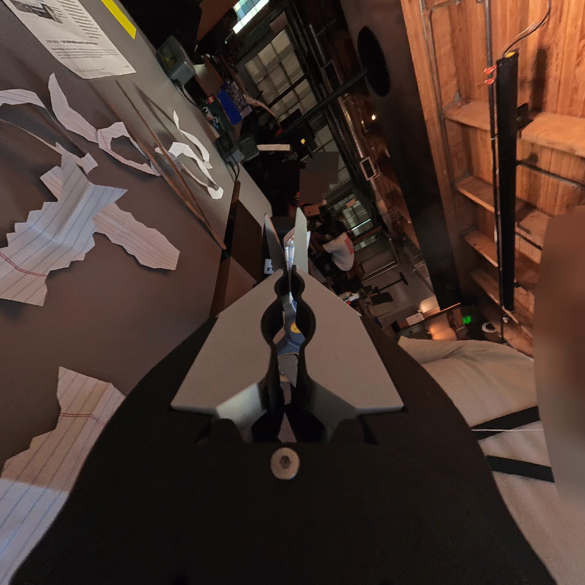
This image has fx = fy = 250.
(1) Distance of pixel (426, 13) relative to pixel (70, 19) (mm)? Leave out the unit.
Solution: 4316
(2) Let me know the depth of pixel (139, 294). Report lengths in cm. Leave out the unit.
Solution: 23.3
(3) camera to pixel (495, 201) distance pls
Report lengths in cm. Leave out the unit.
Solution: 323.6
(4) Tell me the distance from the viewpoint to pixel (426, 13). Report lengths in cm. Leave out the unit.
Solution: 290.5
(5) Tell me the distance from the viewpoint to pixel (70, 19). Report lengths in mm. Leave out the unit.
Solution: 352
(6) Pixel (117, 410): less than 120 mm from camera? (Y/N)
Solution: Y
